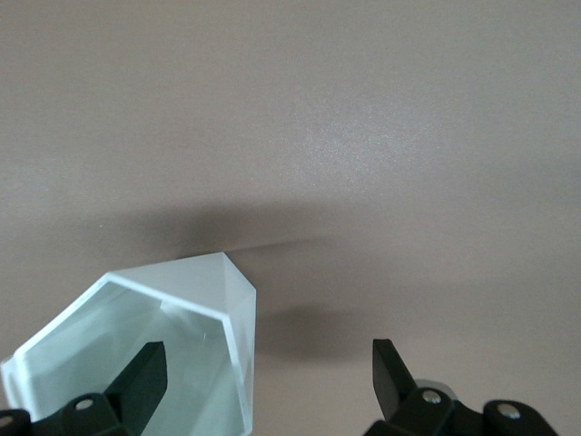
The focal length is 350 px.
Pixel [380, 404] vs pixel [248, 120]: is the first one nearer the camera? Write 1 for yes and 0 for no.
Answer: 1
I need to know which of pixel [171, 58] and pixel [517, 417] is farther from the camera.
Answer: pixel [171, 58]
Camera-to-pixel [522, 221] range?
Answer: 0.214 m
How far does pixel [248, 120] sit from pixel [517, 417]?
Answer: 0.185 m
